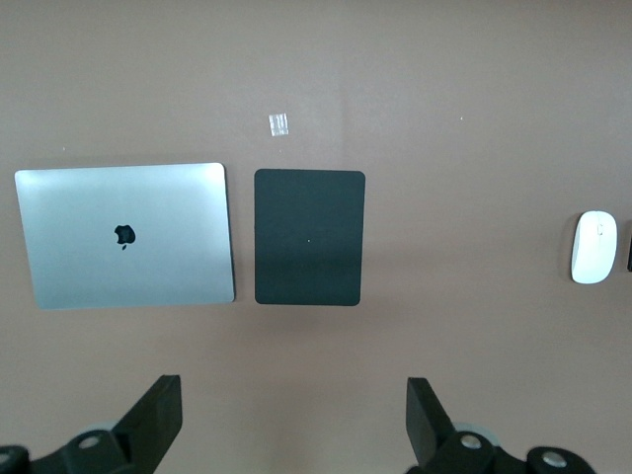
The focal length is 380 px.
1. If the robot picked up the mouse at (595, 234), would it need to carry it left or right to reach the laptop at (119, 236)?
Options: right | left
left
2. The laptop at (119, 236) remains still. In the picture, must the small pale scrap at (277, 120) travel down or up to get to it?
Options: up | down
down
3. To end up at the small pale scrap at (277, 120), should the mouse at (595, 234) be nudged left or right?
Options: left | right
left
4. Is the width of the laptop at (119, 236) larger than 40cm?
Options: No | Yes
No
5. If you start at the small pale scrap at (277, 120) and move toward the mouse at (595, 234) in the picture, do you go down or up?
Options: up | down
down
